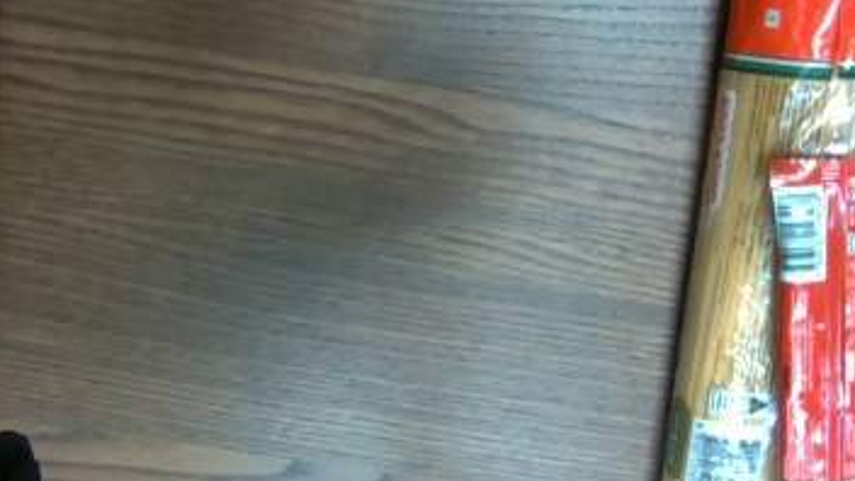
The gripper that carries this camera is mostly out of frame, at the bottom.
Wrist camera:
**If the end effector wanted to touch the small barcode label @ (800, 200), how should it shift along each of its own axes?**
11.6 cm right, 4.1 cm down, 16.1 cm forward

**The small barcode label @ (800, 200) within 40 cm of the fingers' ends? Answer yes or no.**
yes

